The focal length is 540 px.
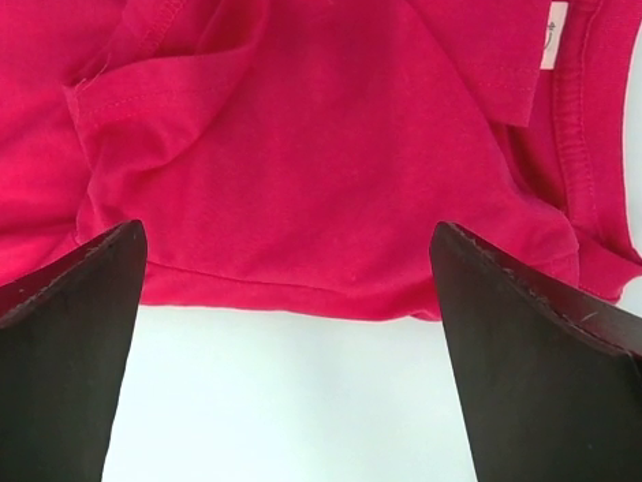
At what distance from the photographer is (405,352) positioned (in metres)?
0.288

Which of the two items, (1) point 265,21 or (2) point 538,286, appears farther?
(1) point 265,21

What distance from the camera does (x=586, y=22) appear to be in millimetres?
203

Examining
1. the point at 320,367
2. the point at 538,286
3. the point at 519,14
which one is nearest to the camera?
the point at 538,286

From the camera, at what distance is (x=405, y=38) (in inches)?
8.22

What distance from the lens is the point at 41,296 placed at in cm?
9.1

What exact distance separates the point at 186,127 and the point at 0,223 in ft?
0.395

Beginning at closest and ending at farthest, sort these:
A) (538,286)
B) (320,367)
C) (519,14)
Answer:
(538,286) < (519,14) < (320,367)

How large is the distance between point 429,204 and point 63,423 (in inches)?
6.83

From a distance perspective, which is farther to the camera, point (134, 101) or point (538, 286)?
point (134, 101)

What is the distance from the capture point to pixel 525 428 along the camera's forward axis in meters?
0.102

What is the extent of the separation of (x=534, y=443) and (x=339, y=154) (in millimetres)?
155

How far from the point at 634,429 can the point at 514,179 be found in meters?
0.170

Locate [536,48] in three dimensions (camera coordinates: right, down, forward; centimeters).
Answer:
(8.1, -7.3, 20.3)

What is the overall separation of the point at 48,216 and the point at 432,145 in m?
0.190

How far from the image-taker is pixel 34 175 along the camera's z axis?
253 mm

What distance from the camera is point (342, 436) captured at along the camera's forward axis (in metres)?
0.305

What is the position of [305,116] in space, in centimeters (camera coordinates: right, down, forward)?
(-0.9, -5.4, 22.5)

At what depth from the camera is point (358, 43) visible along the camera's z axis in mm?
211

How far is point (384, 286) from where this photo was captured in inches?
9.90

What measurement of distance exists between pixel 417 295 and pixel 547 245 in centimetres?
6.1

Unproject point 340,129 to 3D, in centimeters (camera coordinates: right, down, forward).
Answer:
(0.7, -4.9, 22.7)
